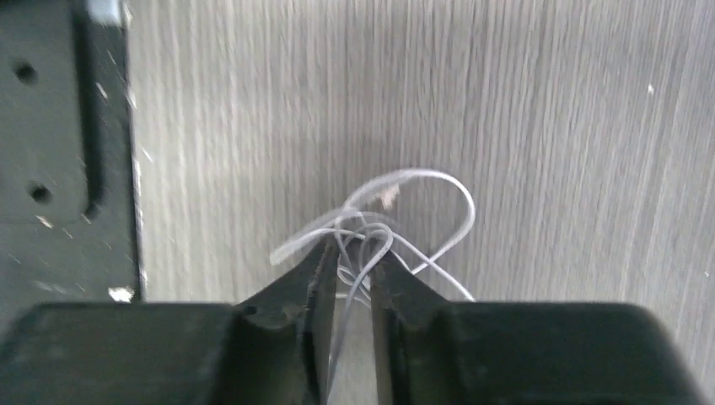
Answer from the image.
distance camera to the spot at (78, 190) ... 13.0 cm
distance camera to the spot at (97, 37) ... 12.6 cm
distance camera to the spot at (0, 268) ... 13.5 cm
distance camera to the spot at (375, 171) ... 14.9 cm
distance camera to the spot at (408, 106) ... 14.6 cm
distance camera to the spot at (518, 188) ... 16.1 cm
